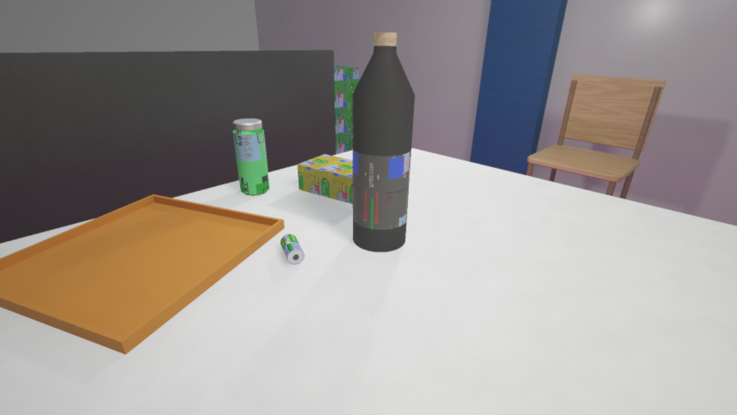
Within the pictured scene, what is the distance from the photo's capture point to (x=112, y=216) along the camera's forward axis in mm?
654

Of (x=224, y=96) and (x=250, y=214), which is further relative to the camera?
(x=224, y=96)

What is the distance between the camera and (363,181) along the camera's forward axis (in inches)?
21.22

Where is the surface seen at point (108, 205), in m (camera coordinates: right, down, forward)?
(-0.635, -0.005, 0.904)

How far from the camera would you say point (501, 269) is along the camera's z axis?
540 mm

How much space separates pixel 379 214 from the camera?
0.55 meters

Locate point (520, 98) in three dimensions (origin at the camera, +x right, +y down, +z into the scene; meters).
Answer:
(1.097, -0.788, 2.678)

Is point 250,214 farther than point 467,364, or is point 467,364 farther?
point 250,214

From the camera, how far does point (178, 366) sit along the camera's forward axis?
0.37m

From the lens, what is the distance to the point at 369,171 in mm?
528

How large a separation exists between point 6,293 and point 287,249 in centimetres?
35.0

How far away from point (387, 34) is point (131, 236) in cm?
51.0

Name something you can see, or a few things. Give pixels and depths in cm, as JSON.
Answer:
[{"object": "tray", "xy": [130, 268], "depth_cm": 52.4}, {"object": "bottle", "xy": [382, 149], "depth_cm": 51.1}, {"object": "battery", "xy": [292, 249], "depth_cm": 53.5}, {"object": "jar", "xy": [251, 156], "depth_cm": 73.9}]

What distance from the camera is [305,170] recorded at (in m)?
0.78

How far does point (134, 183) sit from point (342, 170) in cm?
56.5

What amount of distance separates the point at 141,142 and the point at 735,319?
1.15 metres

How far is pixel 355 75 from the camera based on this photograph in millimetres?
2518
